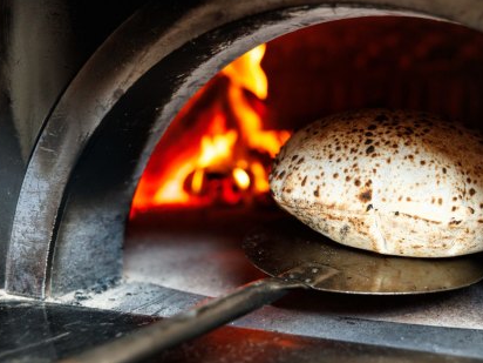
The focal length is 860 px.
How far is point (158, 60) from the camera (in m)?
0.662
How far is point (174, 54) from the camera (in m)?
0.661
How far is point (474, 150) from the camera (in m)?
0.684
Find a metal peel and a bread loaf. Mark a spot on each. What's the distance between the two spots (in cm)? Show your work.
Metal peel: pixel (293, 273), depth ≈ 64.8 cm
Bread loaf: pixel (403, 185), depth ≈ 66.2 cm
Gap in the image plane ≈ 10.8 cm
Depth gap = 66.2 - 64.8 = 1.4 cm
Distance = √(gap in the image plane² + depth gap²) = √(10.8² + 1.4²) = 10.9 cm
